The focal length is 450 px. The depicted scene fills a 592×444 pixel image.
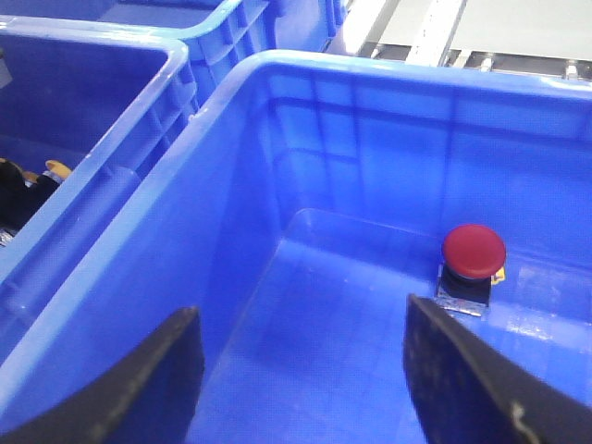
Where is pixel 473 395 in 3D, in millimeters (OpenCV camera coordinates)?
(29, 31, 77)

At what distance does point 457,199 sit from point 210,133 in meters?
0.176

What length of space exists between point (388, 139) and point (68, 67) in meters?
0.272

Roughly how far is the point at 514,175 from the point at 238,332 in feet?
0.726

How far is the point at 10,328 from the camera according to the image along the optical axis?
0.751 feet

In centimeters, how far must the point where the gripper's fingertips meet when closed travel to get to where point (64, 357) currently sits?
13.4

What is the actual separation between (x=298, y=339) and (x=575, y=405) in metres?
0.276

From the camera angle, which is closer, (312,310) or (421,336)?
(421,336)

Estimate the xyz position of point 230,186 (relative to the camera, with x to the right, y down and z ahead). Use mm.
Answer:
(-45, -17, 297)

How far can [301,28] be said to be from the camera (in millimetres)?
468

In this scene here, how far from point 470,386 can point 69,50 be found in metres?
0.385

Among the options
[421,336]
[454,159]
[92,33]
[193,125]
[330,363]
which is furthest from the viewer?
[92,33]

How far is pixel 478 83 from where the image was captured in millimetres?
246

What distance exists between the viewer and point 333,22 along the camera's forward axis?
0.533 metres

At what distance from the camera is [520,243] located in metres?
0.331

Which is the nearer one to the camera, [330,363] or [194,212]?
[194,212]

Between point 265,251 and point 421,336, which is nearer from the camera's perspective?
point 421,336

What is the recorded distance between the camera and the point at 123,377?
81 millimetres

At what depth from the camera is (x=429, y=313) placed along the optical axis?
103 millimetres

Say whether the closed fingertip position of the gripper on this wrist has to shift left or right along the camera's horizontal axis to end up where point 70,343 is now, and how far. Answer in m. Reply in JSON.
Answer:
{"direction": "left", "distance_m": 0.101}

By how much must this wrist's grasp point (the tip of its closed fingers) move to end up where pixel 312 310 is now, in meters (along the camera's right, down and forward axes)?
(0.009, 0.043, 0.230)

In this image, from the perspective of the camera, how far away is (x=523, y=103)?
0.796ft

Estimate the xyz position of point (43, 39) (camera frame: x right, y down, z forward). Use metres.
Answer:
(-0.203, -0.137, 0.362)

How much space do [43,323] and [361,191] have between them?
0.234 meters

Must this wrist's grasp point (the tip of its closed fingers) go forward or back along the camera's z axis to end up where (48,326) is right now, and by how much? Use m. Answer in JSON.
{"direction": "forward", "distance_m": 0.076}

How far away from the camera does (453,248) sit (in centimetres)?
28.2

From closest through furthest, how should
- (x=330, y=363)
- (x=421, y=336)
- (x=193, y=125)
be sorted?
(x=421, y=336), (x=193, y=125), (x=330, y=363)
